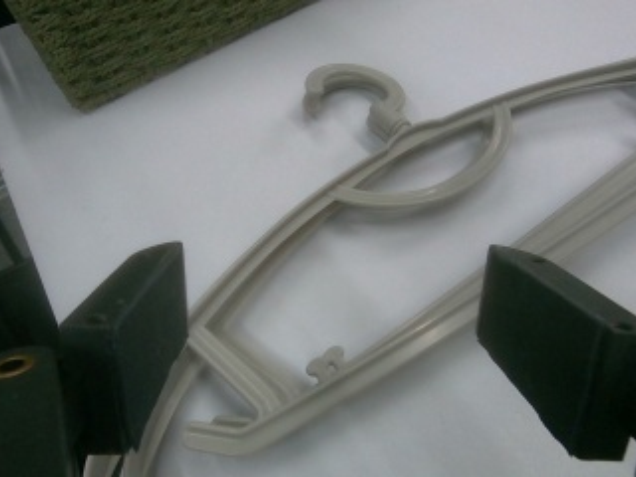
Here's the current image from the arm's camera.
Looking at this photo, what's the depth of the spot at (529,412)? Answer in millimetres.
186 millimetres
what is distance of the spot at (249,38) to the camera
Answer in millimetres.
359 millimetres
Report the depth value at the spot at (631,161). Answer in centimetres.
23.3 centimetres
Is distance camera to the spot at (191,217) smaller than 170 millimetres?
no
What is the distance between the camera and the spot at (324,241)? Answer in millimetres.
241 millimetres
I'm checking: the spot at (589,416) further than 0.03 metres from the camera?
yes
